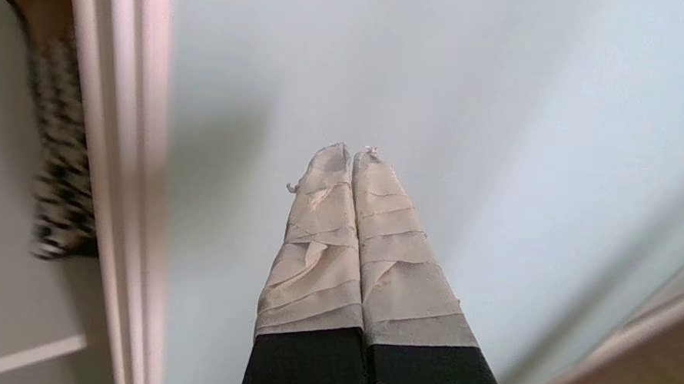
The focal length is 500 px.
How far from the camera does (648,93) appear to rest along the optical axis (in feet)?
0.987

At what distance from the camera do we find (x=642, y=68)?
0.282m

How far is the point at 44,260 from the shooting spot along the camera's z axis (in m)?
0.401

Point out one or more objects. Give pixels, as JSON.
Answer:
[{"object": "door", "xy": [420, 54]}]

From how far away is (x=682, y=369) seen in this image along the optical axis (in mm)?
1243

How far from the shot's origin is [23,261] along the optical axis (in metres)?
0.396

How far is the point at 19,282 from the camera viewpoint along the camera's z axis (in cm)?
38.2

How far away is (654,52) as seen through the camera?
0.277 metres

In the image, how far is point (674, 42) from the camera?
0.278 meters
